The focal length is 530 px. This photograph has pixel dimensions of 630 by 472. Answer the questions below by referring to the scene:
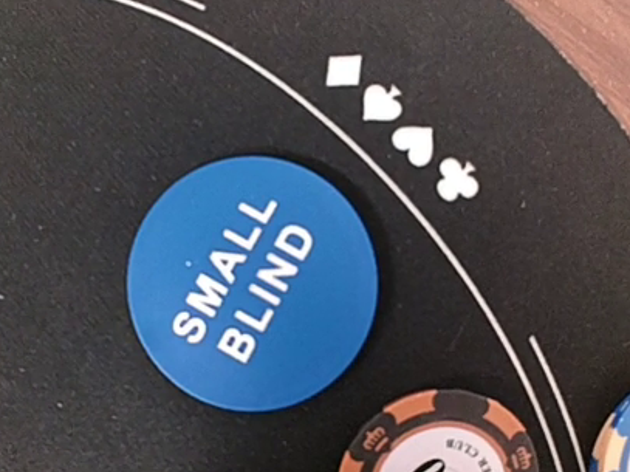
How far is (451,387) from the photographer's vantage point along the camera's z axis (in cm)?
9.7

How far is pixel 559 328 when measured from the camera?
9.8cm

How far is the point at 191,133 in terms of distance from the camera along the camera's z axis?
0.347 ft

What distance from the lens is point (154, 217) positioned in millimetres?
100

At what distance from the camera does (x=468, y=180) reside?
103 mm

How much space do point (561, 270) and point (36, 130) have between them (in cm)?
11.8

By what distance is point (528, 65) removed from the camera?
10.6 centimetres

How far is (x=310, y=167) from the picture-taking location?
10.4cm

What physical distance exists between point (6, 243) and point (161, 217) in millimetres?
39

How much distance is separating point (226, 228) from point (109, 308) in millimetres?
30

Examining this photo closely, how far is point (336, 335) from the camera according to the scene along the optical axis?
96 mm

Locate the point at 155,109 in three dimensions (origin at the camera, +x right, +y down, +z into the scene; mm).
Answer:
(-34, -27, 107)

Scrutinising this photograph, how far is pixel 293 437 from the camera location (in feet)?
0.32

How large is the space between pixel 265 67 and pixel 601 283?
84 millimetres

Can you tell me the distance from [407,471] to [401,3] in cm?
9.8

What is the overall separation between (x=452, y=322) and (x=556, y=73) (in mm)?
61

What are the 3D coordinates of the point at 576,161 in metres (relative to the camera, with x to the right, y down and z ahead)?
(0.056, -0.017, 0.103)

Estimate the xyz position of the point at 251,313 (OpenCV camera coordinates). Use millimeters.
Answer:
(-12, 14, 97)
